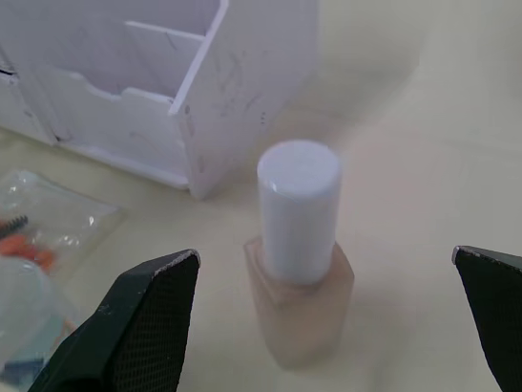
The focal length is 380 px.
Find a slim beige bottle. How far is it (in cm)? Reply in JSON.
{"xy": [301, 272], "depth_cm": 12.1}
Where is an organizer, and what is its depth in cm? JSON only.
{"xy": [132, 57], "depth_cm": 25.8}
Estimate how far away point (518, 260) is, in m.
0.081
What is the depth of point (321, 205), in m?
0.102
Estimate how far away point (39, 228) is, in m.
0.226
